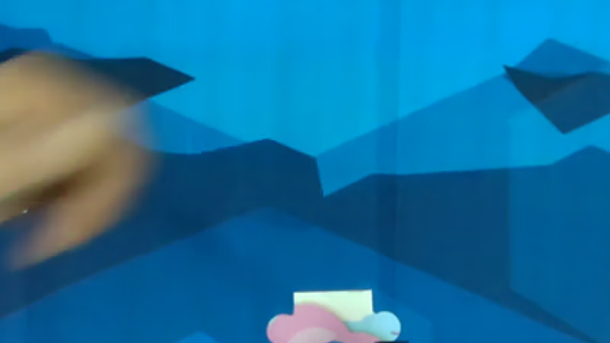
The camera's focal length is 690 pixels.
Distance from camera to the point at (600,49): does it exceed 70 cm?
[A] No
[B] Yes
A
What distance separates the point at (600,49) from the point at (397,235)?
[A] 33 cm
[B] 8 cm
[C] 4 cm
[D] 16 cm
D
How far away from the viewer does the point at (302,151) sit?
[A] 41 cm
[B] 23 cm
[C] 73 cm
A
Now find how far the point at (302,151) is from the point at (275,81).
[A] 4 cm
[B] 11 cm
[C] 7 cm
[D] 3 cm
A
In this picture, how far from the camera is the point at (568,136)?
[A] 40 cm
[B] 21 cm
A
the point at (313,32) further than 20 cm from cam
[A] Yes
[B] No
A
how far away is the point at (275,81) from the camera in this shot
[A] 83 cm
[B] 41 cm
B
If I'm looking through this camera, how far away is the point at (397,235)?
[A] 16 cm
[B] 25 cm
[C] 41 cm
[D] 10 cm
C
